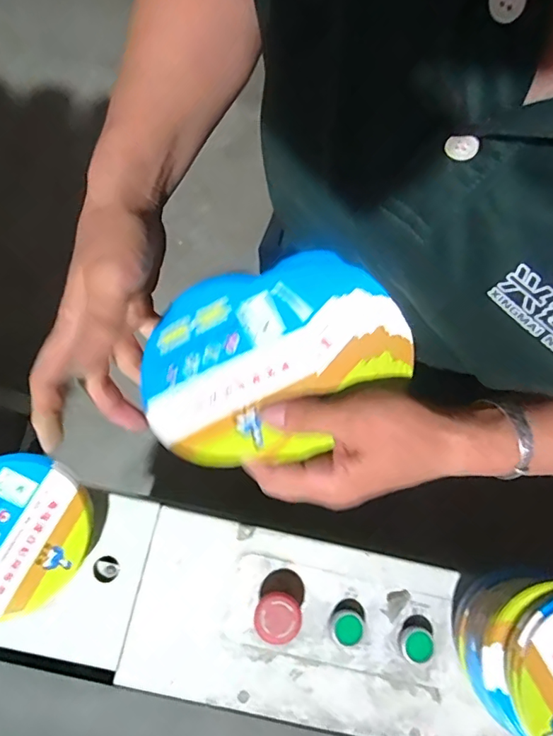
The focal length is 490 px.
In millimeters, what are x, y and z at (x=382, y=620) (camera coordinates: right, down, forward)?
(89, 213, 412)

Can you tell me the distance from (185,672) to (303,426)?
259mm

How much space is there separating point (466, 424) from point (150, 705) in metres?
0.35

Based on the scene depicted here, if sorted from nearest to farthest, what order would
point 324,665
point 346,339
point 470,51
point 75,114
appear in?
point 470,51
point 346,339
point 324,665
point 75,114

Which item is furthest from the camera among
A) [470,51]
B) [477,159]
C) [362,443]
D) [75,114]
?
[75,114]

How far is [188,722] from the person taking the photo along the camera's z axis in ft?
1.33

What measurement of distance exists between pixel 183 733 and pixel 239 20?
0.53m

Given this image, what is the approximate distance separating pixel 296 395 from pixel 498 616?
0.730 ft

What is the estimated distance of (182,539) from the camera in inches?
16.63

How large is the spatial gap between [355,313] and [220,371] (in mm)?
91

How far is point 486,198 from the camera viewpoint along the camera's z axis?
193 mm

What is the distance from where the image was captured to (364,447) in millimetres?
268

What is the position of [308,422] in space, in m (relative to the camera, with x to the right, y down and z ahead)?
(0.018, 0.031, 0.276)

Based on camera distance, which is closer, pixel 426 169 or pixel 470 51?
pixel 470 51

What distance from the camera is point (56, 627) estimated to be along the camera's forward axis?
45.9cm

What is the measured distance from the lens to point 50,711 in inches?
15.78

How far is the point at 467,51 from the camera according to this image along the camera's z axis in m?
0.16

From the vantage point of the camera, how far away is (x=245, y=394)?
29.7 centimetres

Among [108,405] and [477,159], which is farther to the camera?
[108,405]

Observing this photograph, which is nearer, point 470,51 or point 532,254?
point 470,51

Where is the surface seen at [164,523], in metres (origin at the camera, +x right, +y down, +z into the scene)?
(-0.097, 0.134, 0.424)

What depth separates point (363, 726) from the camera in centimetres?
39.5
